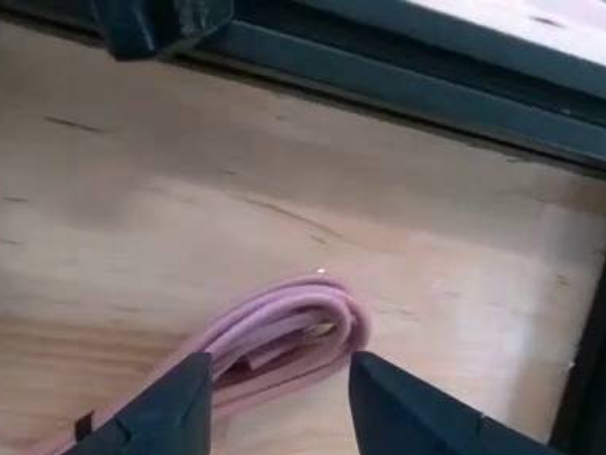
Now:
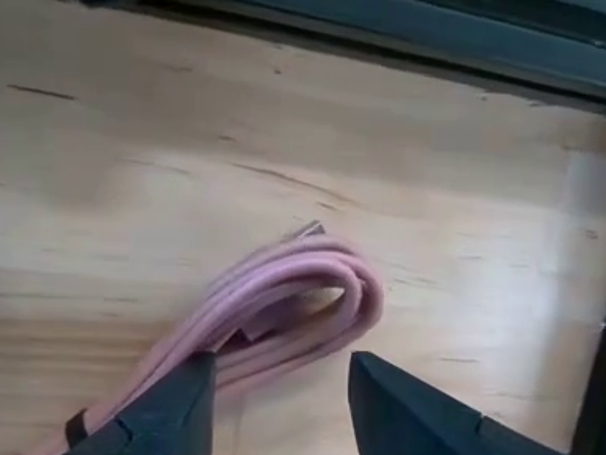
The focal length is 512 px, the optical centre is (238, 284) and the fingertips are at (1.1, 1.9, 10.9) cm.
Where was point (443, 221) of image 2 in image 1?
[424, 259]
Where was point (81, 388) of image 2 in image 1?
[89, 387]
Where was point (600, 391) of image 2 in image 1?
[565, 429]
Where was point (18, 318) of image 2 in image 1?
[35, 319]
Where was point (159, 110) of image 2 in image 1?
[175, 147]
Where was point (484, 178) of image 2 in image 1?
[464, 223]
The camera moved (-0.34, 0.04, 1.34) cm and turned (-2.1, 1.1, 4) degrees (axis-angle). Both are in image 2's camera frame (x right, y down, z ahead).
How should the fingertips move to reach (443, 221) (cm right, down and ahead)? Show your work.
Match in image 1: (424, 259)
Lens distortion: small
With the camera's turn undone = (424, 259) rotated by (2.1, -1.1, -4) degrees = (411, 228)
Parallax in x = 411 - 443 = -32 px
Pixels from centre = 411 - 238 = 173 px
Depth = (focal length × move right - pixels from centre × move ahead) / parallax = (512 × (-0.34) - 173 × 1.34) / (-32) = (-174.08 - 231.82) / (-32) = -405.9 / (-32) = 12.7 cm
Right of the camera = (x - centre x) × depth / focal length = (443 - 238) × 12.7 / 512 = 5.1 cm
Down from the camera = (y - centre y) × depth / focal length = (221 - 284) × 12.7 / 512 = -1.6 cm
From the fingertips = (right, down, depth) - fingertips = (5.1, -1.6, 12.7) - (1.1, 1.9, 10.9) = (4.0, -3.5, 1.8) cm
Between the fingers? no
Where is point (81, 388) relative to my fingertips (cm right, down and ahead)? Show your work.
Match in image 1: (89, 387)
Lens distortion: small, but there's too little parallax to triangulate reliably
Depth by eye ≈ 11.7 cm
Right of the camera = (x - centre x) × depth / focal length = (81 - 238) × 11.7 / 512 = -3.6 cm
Down from the camera = (y - centre y) × depth / focal length = (388 - 284) × 11.7 / 512 = 2.4 cm
From the fingertips = (right, down, depth) - fingertips = (-3.6, 2.4, 11.7) - (1.1, 1.9, 10.9) = (-4.7, 0.5, 0.8) cm
Between the fingers? maybe
